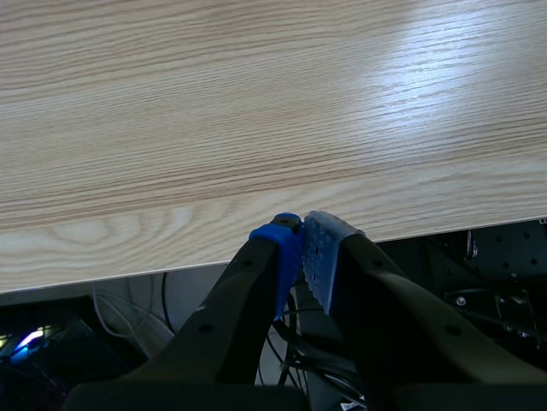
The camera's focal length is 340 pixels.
Compute the depth of point column 511, row 280 in camera coordinates. Reply in plain English.
The depth of point column 511, row 280 is 363 mm.

For point column 388, row 38 and point column 340, row 230, which is farther from the camera? Reply in plain English.
From the camera's viewpoint, the farther of point column 388, row 38 and point column 340, row 230 is point column 388, row 38.

Report the depth value at point column 462, row 175. Reply in plain English.
The range from the camera to point column 462, row 175 is 178 mm.

